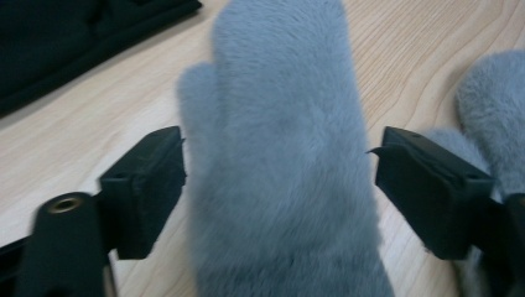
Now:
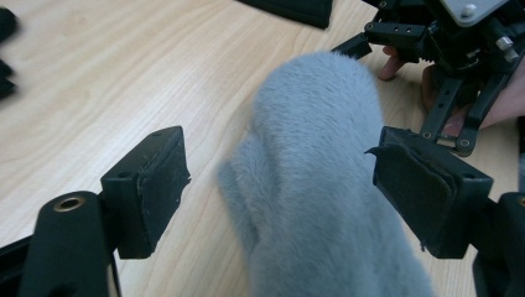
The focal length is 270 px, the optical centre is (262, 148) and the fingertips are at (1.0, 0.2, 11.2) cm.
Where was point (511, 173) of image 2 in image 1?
out of view
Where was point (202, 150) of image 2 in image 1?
[395, 113]
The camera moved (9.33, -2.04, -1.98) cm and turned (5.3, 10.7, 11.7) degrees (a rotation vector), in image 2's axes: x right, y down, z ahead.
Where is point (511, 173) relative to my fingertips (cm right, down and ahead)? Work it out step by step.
Match in image 1: out of view, so can't triangulate
Depth ≈ 24.9 cm
Right of the camera ≈ 23.3 cm
Down from the camera ≈ 2.3 cm
From the fingertips = (right, down, depth) − fingertips = (23.3, 2.3, 24.9) − (1.0, 0.2, 11.2) = (22.3, 2.1, 13.7) cm
Between the fingers? no
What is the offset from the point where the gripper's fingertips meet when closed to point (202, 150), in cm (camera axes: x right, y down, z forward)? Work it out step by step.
Match in image 1: (395, 113)
Lens distortion: small
Corrected for the turn = (395, 113) rotated by (-5.3, -10.7, -11.7) degrees = (330, 120)
Shift in x = 330 − 202 = 128 px
Pixels from centre = 330 − 262 = 68 px
Depth = (focal length × move right − pixels from centre × move ahead) ÷ shift = (270 × 9.33 − 68 × (-1.98)) ÷ 128 = (2519.1 − (-134.64)) ÷ 128 = 2653.74 ÷ 128 = 20.7 cm
Right of the camera = (x − centre x) × depth ÷ focal length = (202 − 262) × 20.7 ÷ 270 = -4.6 cm
Down from the camera = (y − centre y) × depth ÷ focal length = (150 − 148) × 20.7 ÷ 270 = 0.2 cm
From the fingertips = (right, down, depth) − fingertips = (-4.6, 0.2, 20.7) − (1.0, 0.2, 11.2) = (-5.6, 0.0, 9.5) cm
Between the fingers? no
